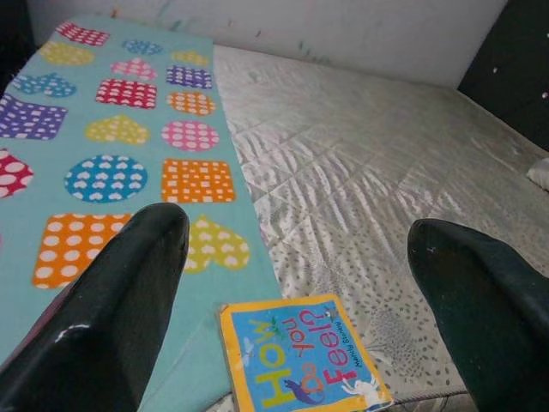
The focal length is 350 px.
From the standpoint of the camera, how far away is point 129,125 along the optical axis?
29.85 inches

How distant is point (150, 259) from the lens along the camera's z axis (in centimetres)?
7.3

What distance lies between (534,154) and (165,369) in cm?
145.4

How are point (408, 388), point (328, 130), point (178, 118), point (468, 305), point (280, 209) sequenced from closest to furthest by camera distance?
1. point (468, 305)
2. point (408, 388)
3. point (280, 209)
4. point (178, 118)
5. point (328, 130)

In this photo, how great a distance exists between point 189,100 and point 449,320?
0.929 meters

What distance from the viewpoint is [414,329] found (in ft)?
1.711

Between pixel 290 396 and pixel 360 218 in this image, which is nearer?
pixel 290 396

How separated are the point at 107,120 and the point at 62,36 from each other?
44.8cm

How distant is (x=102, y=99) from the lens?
80.7cm

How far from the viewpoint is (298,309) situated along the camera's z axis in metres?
0.490

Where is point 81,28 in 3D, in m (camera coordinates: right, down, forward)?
(-0.612, -0.550, 1.063)

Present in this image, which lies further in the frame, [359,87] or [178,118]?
[359,87]

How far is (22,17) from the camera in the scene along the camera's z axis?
3.683 feet

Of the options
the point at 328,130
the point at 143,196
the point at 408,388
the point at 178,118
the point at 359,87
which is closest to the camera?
the point at 408,388

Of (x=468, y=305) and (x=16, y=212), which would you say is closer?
(x=468, y=305)

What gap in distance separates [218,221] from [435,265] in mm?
528

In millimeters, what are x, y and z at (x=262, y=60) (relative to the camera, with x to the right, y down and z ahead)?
(-65, -558, 1325)

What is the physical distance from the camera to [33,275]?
435mm

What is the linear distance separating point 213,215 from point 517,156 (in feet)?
3.832

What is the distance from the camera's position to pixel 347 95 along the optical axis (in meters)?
1.263

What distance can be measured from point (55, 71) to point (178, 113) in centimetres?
31.9

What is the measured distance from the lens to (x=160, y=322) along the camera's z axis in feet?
0.272

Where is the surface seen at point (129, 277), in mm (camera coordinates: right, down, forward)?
(-28, 13, 65)
